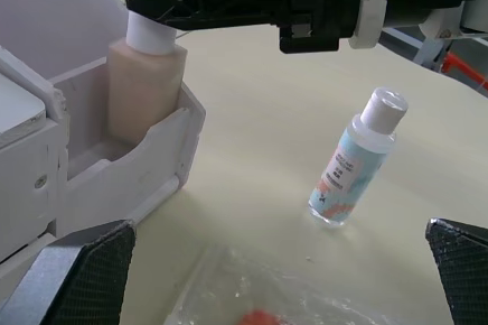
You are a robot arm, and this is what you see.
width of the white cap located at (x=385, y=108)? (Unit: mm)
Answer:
21
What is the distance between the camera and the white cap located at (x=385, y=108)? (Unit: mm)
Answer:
263
